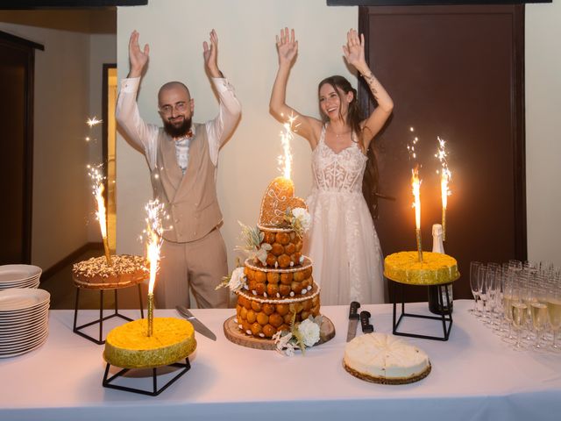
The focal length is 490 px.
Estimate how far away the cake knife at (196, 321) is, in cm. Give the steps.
Opposite edges: (177, 306), (214, 340)
Real size across the view ~ 19.1 cm
Size in the image = sqrt((214 - 177)**2 + (340 - 306)**2) = 50 px
Depth = focal length * real size / size in the image = 490 * 19.1 / 50 = 187.2 cm
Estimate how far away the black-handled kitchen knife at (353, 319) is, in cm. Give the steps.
Opposite edges: (355, 301), (352, 339)
Real size across the view ~ 14.7 cm
Size in the image = sqrt((355 - 352)**2 + (339 - 301)**2) = 38 px
Depth = focal length * real size / size in the image = 490 * 14.7 / 38 = 189.6 cm
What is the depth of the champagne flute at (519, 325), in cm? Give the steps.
Opposite edges: (519, 301), (519, 344)
Real size across the view ~ 14.2 cm
Size in the image = 344 - 301 = 43 px
Depth = focal length * real size / size in the image = 490 * 14.2 / 43 = 161.8 cm
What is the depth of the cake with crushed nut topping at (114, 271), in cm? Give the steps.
Opposite edges: (72, 275), (148, 268)
Real size across the view ~ 26.3 cm
Size in the image = sqrt((148 - 72)**2 + (275 - 268)**2) = 76 px
Depth = focal length * real size / size in the image = 490 * 26.3 / 76 = 169.6 cm
